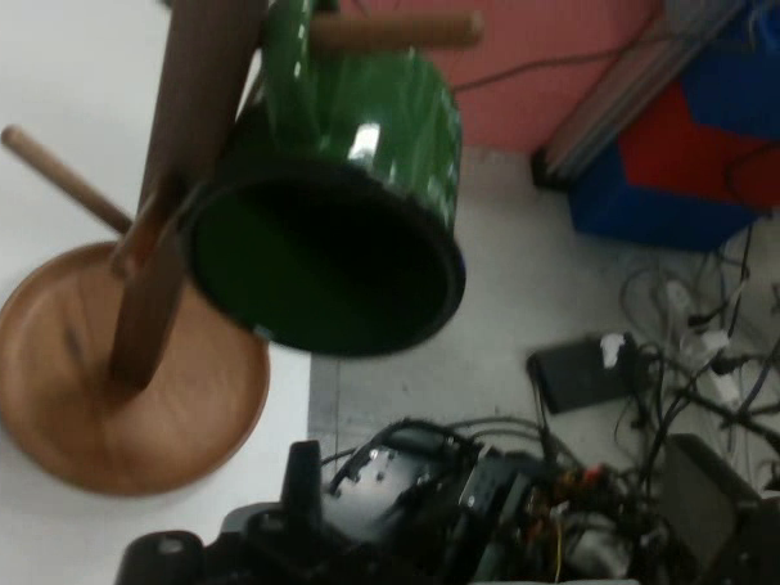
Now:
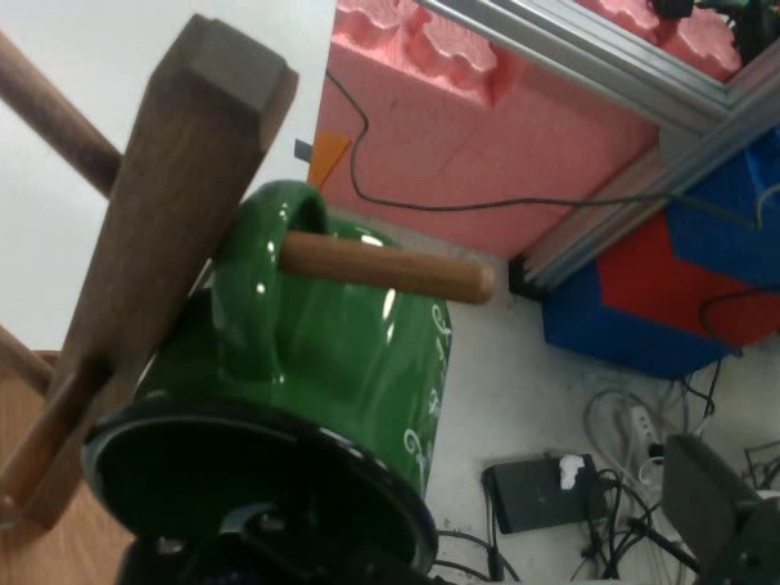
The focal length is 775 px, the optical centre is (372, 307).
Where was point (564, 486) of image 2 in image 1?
[607, 364]
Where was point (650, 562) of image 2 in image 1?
[699, 425]
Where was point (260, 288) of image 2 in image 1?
[297, 69]
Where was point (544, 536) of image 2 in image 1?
[592, 413]
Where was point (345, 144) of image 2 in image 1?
hidden
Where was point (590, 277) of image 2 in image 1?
[612, 159]
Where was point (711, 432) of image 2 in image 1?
[746, 296]
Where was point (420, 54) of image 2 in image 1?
out of view
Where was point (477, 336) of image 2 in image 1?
[506, 233]
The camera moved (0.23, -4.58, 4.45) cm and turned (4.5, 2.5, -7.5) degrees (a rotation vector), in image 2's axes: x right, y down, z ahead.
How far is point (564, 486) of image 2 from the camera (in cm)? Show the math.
In image 1: (607, 364)
Lens distortion: small
Without the rotation = (607, 364) rotated by (-4.5, -2.5, 7.5) degrees = (559, 453)
Parallax in y = 453 − 486 = -33 px
Pixels from centre = 453 − 307 = 146 px
Depth = (focal length × move down − pixels from centre × move ahead) ÷ parallax = (775 × (-4.58) − 146 × 4.45) ÷ (-33) = (-3549.5 − 649.7) ÷ (-33) = -4199.2 ÷ (-33) = 127.2 cm
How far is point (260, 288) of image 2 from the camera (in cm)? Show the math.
In image 1: (297, 69)
Lens distortion: small
Without the rotation = (297, 69) rotated by (-4.5, -2.5, 7.5) degrees = (292, 123)
Parallax in y = 123 − 288 = -165 px
Pixels from centre = 123 − 307 = -184 px
Depth = (focal length × move down − pixels from centre × move ahead) ÷ parallax = (775 × (-4.58) − (-184) × 4.45) ÷ (-165) = (-3549.5 − (-818.8)) ÷ (-165) = -2730.7 ÷ (-165) = 16.5 cm
